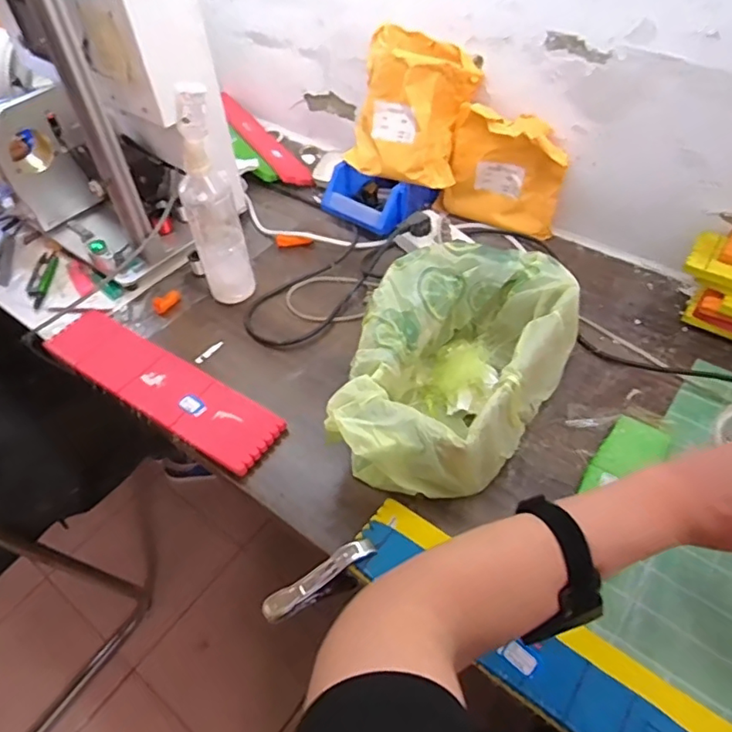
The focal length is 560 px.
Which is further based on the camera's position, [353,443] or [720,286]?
[720,286]

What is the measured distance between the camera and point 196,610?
3.872 feet

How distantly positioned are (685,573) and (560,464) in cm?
14.7

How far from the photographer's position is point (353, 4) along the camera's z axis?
2.671 feet

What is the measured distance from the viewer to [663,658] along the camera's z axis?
48.1cm

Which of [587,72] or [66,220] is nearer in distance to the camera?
[587,72]

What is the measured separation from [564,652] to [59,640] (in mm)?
1118

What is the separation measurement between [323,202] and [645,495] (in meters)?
0.640

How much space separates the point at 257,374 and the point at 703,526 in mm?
490

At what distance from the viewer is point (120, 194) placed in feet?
2.406

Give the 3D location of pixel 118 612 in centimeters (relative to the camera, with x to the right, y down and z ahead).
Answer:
(-52.1, 51.9, 118.6)

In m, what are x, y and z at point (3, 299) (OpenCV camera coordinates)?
(-0.520, -0.096, 0.808)

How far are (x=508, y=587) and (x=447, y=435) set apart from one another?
0.553 ft

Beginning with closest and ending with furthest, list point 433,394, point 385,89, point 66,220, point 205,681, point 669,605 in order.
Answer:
1. point 669,605
2. point 433,394
3. point 385,89
4. point 66,220
5. point 205,681

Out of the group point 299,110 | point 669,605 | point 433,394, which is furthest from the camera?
point 299,110

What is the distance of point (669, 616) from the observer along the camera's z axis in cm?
50.2

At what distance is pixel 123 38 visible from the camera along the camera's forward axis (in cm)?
65.4

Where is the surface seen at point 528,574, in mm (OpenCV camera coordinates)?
(110, 140, 380)

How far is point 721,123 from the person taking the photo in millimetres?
616

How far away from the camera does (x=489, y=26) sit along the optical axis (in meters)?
0.714

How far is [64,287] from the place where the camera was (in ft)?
2.679

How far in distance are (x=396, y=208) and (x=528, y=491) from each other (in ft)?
1.458

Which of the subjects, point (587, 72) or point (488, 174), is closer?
point (587, 72)
